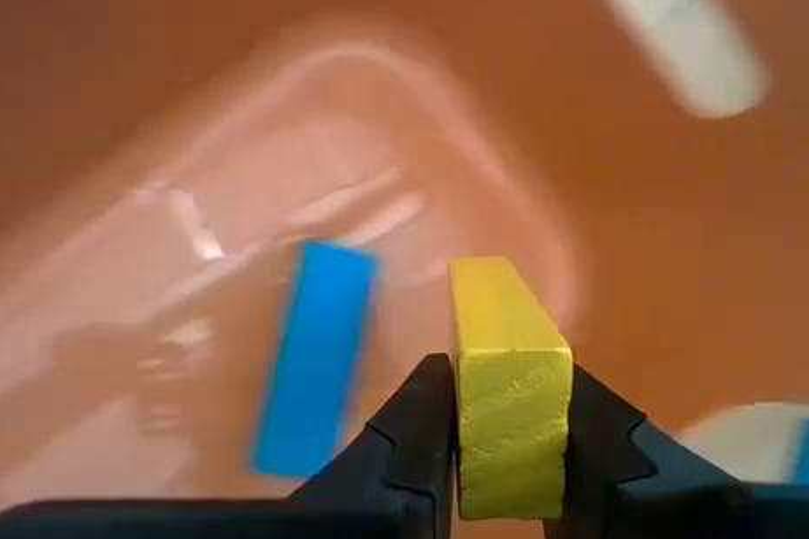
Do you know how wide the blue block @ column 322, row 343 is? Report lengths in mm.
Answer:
About 25 millimeters
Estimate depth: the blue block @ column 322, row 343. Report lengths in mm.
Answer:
About 182 millimeters
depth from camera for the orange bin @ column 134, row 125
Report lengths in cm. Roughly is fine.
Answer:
About 17 centimeters
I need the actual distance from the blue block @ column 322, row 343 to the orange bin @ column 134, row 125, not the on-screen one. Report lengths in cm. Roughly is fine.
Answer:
About 9 centimeters
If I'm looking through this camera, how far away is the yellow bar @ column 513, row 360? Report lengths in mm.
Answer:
About 74 millimeters
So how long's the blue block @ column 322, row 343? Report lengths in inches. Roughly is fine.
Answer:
About 3 inches
